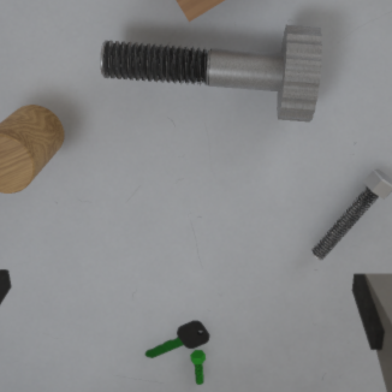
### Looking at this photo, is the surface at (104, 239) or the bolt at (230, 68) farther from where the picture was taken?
The surface at (104, 239).

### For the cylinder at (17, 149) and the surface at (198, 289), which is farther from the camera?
The surface at (198, 289).

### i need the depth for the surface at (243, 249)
14 in.

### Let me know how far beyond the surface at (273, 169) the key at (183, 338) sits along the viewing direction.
2 in.

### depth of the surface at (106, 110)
13 in.

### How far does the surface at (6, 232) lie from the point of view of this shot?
15 in.

